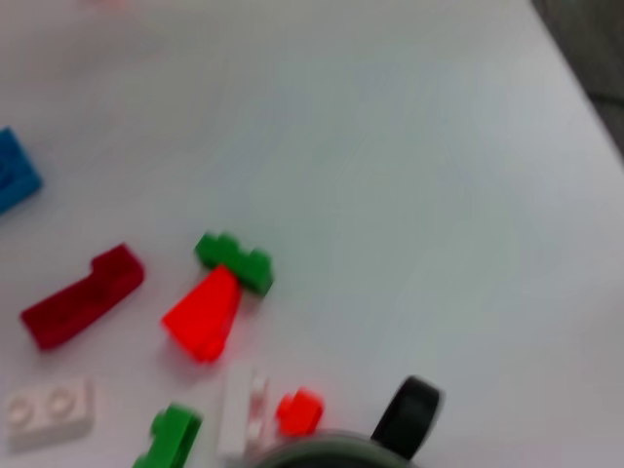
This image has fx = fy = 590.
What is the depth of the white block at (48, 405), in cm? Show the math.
Actual size: about 2.1 cm
Endpoints: (44, 385), (56, 441)
Size in pixels = sqrt((56 - 44)^2 + (441 - 385)^2) = 57 px
Distance from the camera = focal length * actual size / size in pixels = 590 * 2.1 / 57 = 21.7 cm
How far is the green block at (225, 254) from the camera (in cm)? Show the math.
Actual size: about 3.4 cm
Endpoints: (200, 240), (272, 279)
Size in pixels = sqrt((272 - 200)^2 + (279 - 240)^2) = 82 px
Distance from the camera = focal length * actual size / size in pixels = 590 * 3.4 / 82 = 24.5 cm
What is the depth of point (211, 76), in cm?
29.6
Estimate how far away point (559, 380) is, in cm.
21.9
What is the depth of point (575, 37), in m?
1.40
